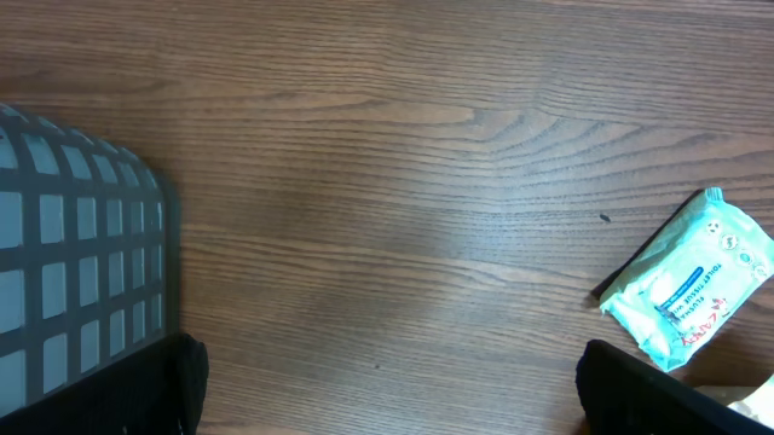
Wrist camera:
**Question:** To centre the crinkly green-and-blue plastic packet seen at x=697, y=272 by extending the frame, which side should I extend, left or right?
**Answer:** Right

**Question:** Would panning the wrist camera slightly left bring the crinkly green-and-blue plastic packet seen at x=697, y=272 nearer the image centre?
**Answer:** No

